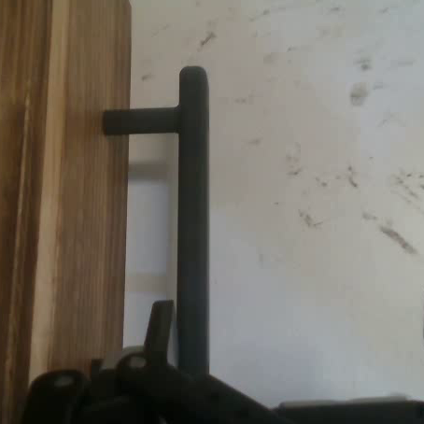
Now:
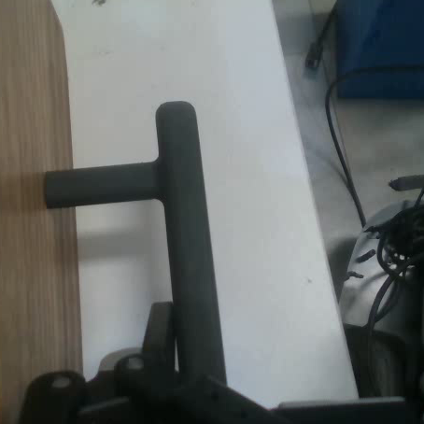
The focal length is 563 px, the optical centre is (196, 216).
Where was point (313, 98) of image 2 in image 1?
out of view
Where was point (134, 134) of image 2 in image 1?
out of view
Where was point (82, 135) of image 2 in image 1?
out of view
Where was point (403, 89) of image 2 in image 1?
out of view
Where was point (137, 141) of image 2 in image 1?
out of view
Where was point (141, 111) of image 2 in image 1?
out of view
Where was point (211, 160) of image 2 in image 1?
out of view
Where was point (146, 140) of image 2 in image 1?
out of view
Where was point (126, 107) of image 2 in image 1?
out of view
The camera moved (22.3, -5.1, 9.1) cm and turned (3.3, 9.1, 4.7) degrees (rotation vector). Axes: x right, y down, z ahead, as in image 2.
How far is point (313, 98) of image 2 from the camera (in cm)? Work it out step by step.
Same point in image 1: out of view, so can't triangulate
Depth ≈ 88.9 cm
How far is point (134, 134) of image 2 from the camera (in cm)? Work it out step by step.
Same point in image 1: out of view, so can't triangulate
Depth ≈ 27.8 cm
